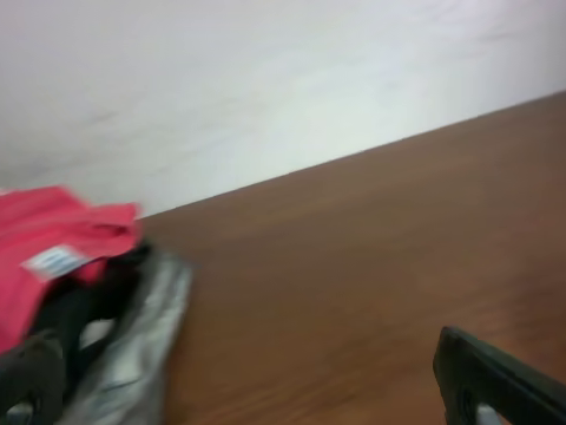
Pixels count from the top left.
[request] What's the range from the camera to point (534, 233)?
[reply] 16.2 inches
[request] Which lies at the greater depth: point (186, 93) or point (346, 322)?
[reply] point (186, 93)
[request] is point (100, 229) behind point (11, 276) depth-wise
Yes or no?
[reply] yes
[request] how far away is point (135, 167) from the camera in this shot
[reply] 22.6 inches
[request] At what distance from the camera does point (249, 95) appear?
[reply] 23.1 inches
